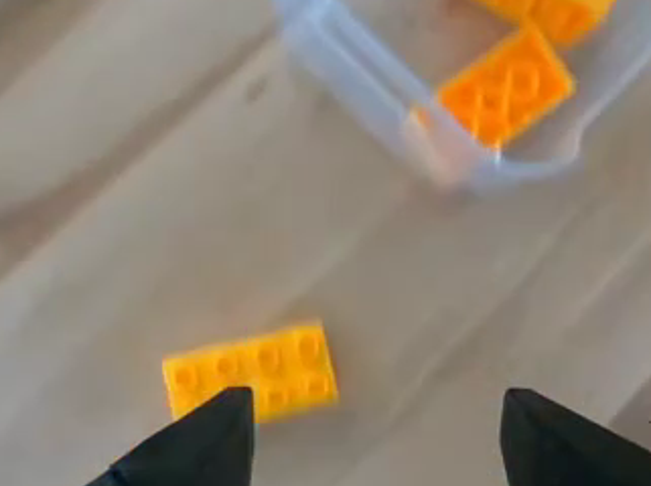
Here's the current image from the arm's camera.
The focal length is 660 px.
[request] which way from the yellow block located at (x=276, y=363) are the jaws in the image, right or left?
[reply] right
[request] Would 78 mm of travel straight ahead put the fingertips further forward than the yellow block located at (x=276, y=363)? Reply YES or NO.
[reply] NO
